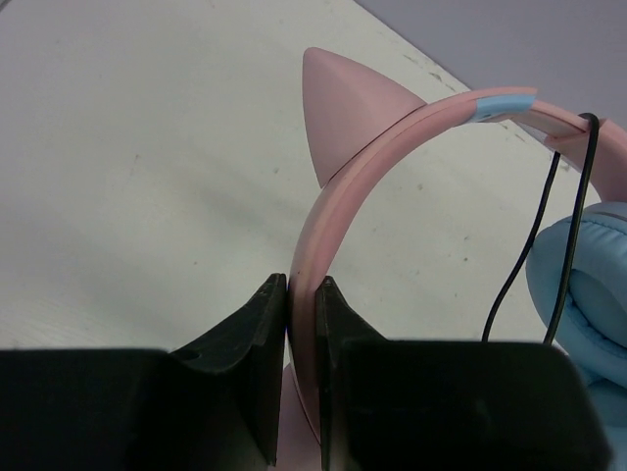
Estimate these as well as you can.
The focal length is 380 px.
**Question:** What depth does the camera see the point at x=162, y=321 at in inches? A rough figure will do. Answer in JSON.
**Answer:** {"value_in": 15}

**Question:** Point to a pink headband. Answer in JSON.
**Answer:** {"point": [338, 221]}

**Question:** Depth comparison between the point at x=322, y=98 and the point at x=209, y=190: which is farther? Answer in JSON.
**Answer:** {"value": "point at x=209, y=190"}

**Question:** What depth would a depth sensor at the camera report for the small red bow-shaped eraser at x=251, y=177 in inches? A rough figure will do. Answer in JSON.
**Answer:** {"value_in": null}

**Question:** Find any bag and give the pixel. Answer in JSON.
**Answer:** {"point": null}

